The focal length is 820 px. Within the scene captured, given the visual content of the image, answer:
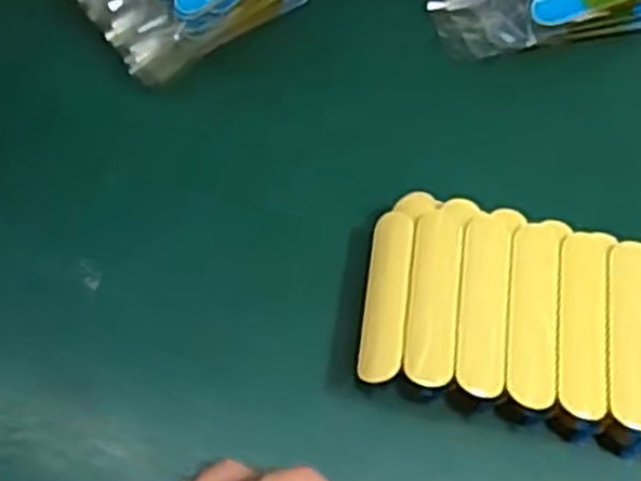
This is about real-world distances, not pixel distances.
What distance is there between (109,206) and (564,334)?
0.525 feet

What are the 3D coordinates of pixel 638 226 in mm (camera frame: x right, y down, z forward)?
(112, -5, 330)

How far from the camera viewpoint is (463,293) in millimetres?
278

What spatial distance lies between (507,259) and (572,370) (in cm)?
3.9

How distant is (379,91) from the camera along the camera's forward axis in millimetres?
337

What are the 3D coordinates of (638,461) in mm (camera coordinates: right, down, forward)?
(99, 71, 291)

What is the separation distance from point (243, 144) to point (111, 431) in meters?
0.122

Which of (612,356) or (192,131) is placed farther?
(192,131)

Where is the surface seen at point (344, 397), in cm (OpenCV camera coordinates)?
(0.7, 5.3, 28.4)

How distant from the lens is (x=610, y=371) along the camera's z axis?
27.6 cm

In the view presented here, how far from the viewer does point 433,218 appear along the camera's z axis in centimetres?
29.0

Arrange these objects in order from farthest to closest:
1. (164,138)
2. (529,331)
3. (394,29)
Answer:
(394,29) → (164,138) → (529,331)

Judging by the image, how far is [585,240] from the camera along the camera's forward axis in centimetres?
29.4

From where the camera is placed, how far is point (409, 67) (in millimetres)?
341

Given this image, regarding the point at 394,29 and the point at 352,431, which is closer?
the point at 352,431

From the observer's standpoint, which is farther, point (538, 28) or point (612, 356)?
point (538, 28)

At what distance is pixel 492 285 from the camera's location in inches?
11.06

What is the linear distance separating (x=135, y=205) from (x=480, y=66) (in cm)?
14.7

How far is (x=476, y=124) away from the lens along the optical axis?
33.6 cm

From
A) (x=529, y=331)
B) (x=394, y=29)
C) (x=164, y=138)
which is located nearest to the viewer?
(x=529, y=331)

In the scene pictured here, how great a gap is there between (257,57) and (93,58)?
67 mm

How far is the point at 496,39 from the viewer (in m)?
0.340

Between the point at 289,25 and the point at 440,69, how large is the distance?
0.210 feet
